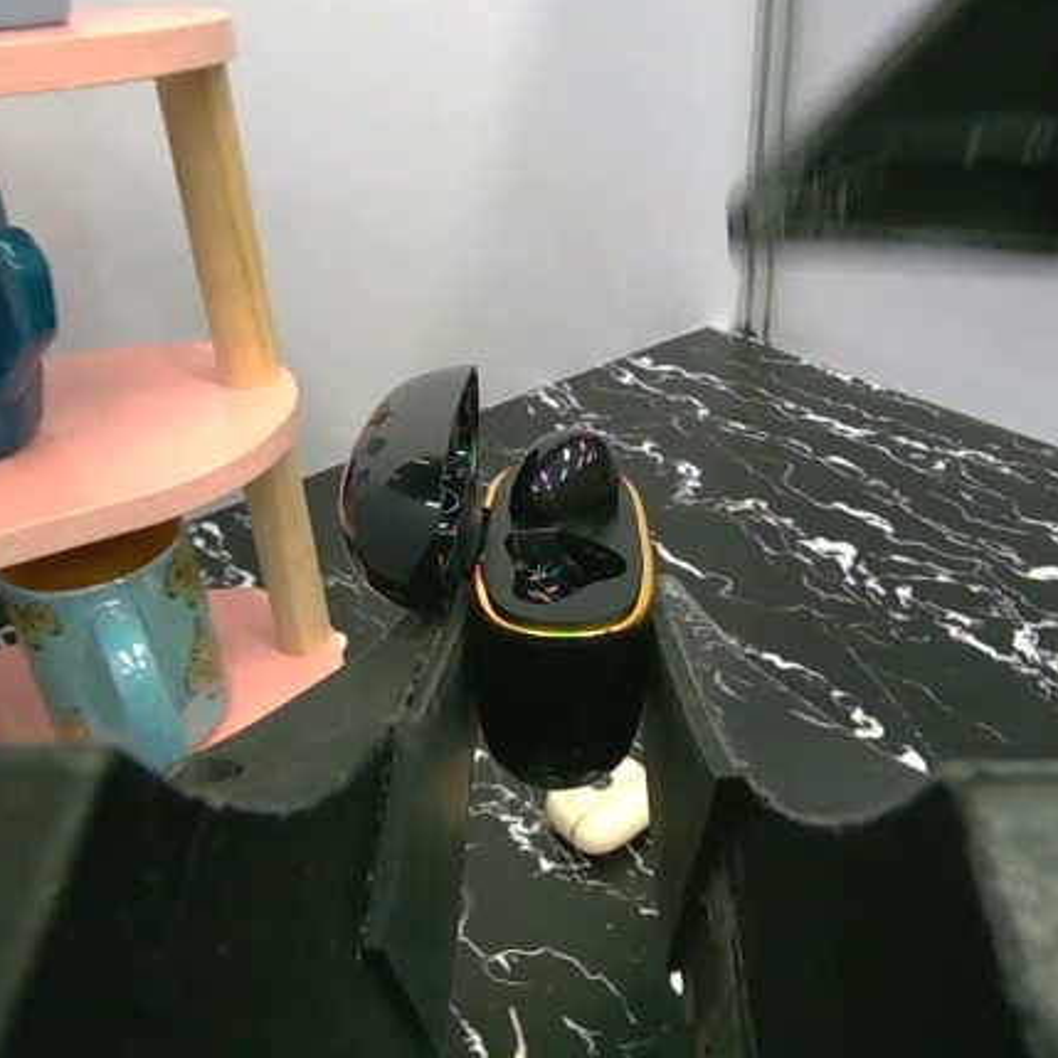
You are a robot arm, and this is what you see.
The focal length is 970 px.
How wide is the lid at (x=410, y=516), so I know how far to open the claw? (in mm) Approximately 17 millimeters
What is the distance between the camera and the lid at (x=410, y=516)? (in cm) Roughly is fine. Approximately 11 centimeters
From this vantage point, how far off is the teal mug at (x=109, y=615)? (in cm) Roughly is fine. Approximately 41 centimeters
